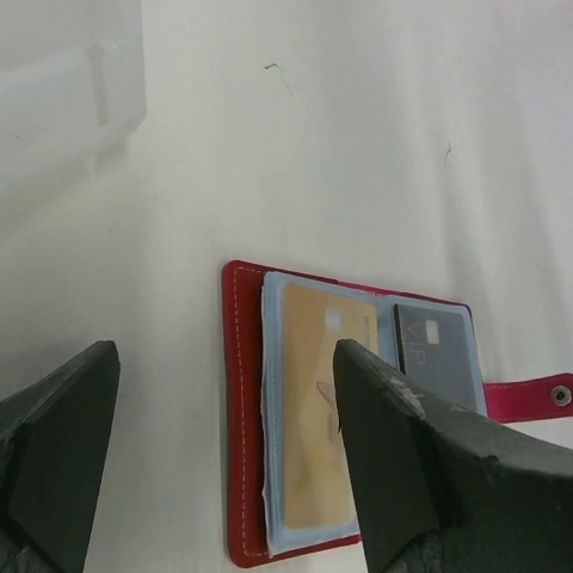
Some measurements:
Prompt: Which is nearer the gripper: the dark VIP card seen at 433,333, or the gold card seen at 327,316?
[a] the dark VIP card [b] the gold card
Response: [b]

